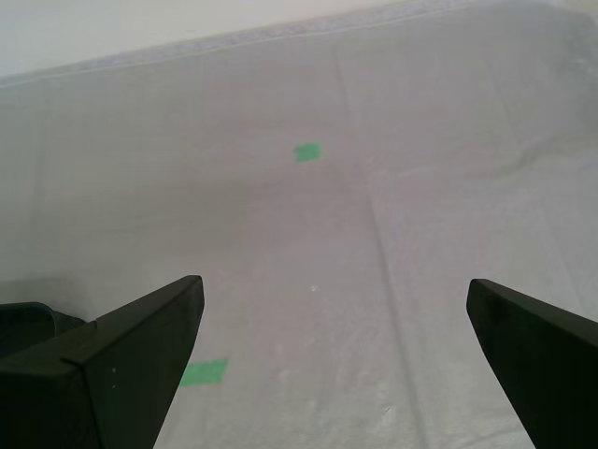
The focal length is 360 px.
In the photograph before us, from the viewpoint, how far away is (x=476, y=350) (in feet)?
1.065

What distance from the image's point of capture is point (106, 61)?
0.459m

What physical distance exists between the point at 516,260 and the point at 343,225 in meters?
0.171

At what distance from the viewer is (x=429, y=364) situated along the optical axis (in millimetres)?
322

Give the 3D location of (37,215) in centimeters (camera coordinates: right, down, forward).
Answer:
(-29.3, -1.3, 39.1)

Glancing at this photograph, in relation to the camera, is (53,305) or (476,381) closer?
(476,381)

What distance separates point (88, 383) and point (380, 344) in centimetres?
30.1

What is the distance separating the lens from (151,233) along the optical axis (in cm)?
37.7

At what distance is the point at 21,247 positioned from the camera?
1.244 ft

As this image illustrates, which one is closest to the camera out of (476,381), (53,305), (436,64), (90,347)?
(90,347)

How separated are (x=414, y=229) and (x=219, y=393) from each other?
0.240 metres

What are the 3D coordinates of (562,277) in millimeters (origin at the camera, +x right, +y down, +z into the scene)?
(246, 48, 344)

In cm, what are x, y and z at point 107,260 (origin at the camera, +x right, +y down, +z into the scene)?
(-20.3, 3.4, 36.9)

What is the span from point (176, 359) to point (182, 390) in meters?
0.272

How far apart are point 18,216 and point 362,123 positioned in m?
0.394

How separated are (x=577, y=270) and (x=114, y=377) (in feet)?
1.338

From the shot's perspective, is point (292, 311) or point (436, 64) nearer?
point (292, 311)

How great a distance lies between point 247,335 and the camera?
336 mm

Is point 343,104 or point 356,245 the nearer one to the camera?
point 356,245

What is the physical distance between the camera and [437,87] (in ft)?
1.381

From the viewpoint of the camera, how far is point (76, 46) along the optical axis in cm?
43.8

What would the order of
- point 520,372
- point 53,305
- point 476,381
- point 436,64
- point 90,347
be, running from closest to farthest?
point 90,347 → point 520,372 → point 476,381 → point 53,305 → point 436,64

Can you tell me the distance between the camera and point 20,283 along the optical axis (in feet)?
1.199
